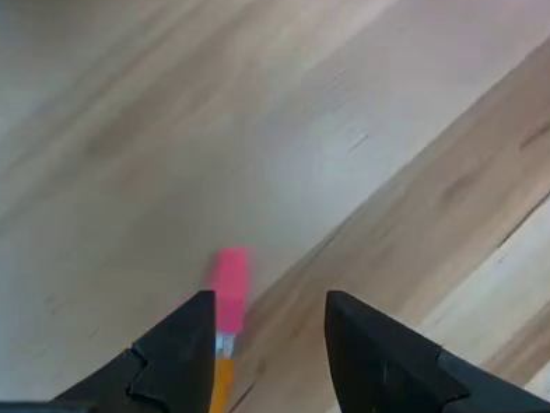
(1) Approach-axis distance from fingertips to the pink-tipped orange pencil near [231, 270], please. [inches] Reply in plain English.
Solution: Ignoring sideways offset, the pink-tipped orange pencil near [231, 270] is ahead of the fingertips along the approach axis by 1.3 in.
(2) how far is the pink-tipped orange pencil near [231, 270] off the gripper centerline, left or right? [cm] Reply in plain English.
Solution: The side-to-side move that centers the gripper on the pink-tipped orange pencil near [231, 270] is 1.2 cm to the left.
